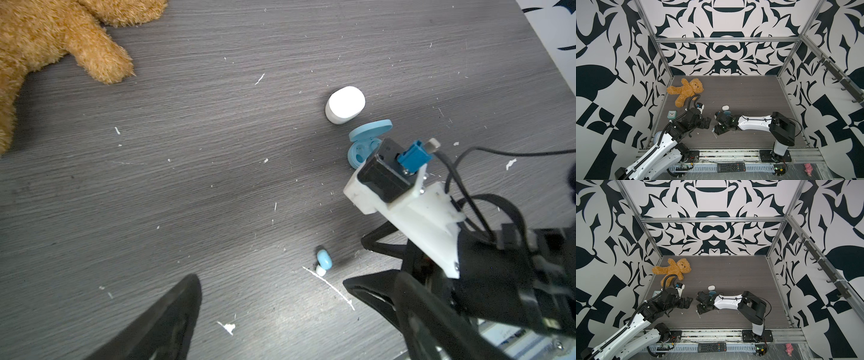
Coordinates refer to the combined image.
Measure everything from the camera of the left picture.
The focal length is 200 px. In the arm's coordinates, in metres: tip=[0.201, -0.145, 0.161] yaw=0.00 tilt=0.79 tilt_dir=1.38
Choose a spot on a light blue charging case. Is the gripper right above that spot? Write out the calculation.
Light blue charging case: at (363, 149)
Spot straight below the gripper: (268, 259)
Gap right in the image ~ 0.126 m
Gap up in the image ~ 0.132 m
Image right, in the arm's axes = (cos(yaw), sin(yaw)) = (cos(0.00), sin(0.00)) = (1.000, 0.000)
Image up, in the arm's axes = (-sin(yaw), cos(yaw)) = (0.000, 1.000)
Move = gap right * image right + gap up * image up = 0.126 * (1.000, 0.000) + 0.132 * (0.000, 1.000) = (0.126, 0.132) m
New position = tip + move = (0.201, -0.145) + (0.126, 0.132) = (0.327, -0.013) m
Distance to move = sqrt(0.126**2 + 0.132**2) = 0.182 m
Lined up (within 0.02 m)? 0.182 >= 0.02, so no
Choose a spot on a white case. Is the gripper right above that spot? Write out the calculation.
White case: at (345, 104)
Spot straight below the gripper: (268, 259)
Gap right in the image ~ 0.099 m
Gap up in the image ~ 0.189 m
Image right, in the arm's axes = (cos(yaw), sin(yaw)) = (cos(0.00), sin(0.00)) = (1.000, 0.000)
Image up, in the arm's axes = (-sin(yaw), cos(yaw)) = (0.000, 1.000)
Move = gap right * image right + gap up * image up = 0.099 * (1.000, 0.000) + 0.189 * (0.000, 1.000) = (0.099, 0.189) m
New position = tip + move = (0.201, -0.145) + (0.099, 0.189) = (0.300, 0.044) m
Distance to move = sqrt(0.099**2 + 0.189**2) = 0.213 m
Lined up (within 0.02 m)? 0.213 >= 0.02, so no
